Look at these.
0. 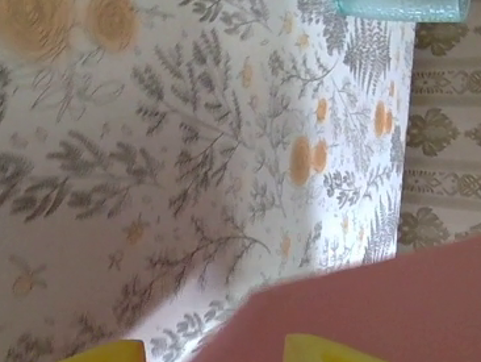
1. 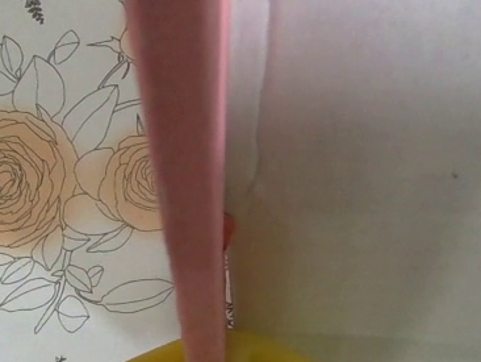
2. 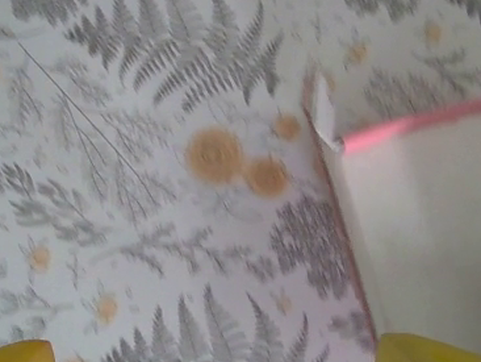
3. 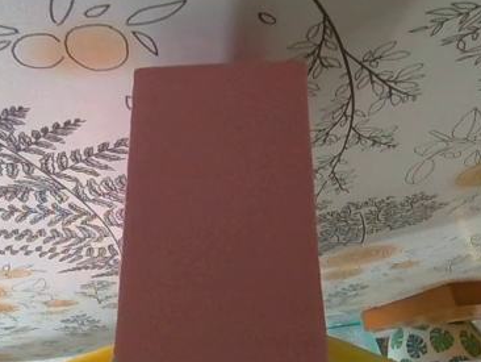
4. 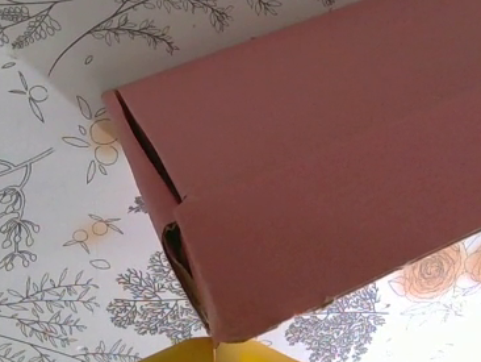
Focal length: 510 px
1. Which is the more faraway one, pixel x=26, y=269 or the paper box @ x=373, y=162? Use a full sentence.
Depth comparison of pixel x=26, y=269 and the paper box @ x=373, y=162: the farther is pixel x=26, y=269.
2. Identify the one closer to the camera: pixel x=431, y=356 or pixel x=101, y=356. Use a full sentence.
Of the two, pixel x=431, y=356 and pixel x=101, y=356, the one nearest the camera is pixel x=101, y=356.
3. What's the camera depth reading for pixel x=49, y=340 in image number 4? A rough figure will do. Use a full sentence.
The distance from the camera to pixel x=49, y=340 in image number 4 is 232 millimetres.
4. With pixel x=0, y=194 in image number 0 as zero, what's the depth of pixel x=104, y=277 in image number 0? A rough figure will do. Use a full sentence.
The depth of pixel x=104, y=277 in image number 0 minus the depth of pixel x=0, y=194 in image number 0 comes out to 51 millimetres.
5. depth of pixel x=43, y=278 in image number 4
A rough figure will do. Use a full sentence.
Pixel x=43, y=278 in image number 4 lies at roughly 222 millimetres from the camera.
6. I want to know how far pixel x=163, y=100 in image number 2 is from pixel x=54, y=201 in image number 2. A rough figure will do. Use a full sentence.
The distance separating pixel x=163, y=100 in image number 2 and pixel x=54, y=201 in image number 2 is roughly 105 millimetres.
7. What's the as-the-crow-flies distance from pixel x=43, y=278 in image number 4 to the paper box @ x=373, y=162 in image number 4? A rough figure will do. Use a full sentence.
Pixel x=43, y=278 in image number 4 and the paper box @ x=373, y=162 in image number 4 are 168 millimetres apart.
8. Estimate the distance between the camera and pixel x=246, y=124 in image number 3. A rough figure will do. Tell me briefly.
Pixel x=246, y=124 in image number 3 sits 79 millimetres from the camera.
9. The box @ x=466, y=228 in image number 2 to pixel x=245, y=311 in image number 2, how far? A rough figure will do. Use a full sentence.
Pixel x=245, y=311 in image number 2 lies at a distance from the box @ x=466, y=228 in image number 2 of about 175 millimetres.
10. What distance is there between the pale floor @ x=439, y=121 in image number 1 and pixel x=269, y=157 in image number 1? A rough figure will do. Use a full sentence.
Measured in 3D, the distance from the pale floor @ x=439, y=121 in image number 1 to pixel x=269, y=157 in image number 1 is 44 millimetres.
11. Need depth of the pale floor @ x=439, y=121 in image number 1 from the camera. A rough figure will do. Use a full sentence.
The range from the camera to the pale floor @ x=439, y=121 in image number 1 is 133 millimetres.
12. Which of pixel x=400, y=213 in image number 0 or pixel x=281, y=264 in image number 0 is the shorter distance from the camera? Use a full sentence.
Of pixel x=281, y=264 in image number 0 and pixel x=400, y=213 in image number 0, the one nearer the lens is pixel x=281, y=264 in image number 0.
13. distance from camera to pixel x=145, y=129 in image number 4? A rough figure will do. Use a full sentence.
The estimated depth of pixel x=145, y=129 in image number 4 from the camera is 152 millimetres.
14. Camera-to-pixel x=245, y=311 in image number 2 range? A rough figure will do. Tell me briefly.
Pixel x=245, y=311 in image number 2 sits 365 millimetres from the camera.
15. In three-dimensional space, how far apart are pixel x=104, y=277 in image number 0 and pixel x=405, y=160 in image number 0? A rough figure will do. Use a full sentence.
As the crow flies, pixel x=104, y=277 in image number 0 to pixel x=405, y=160 in image number 0 is 603 millimetres.
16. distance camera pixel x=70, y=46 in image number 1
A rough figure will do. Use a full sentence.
Pixel x=70, y=46 in image number 1 has a depth from the camera of 139 millimetres.
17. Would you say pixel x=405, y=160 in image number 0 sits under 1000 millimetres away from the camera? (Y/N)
Y.
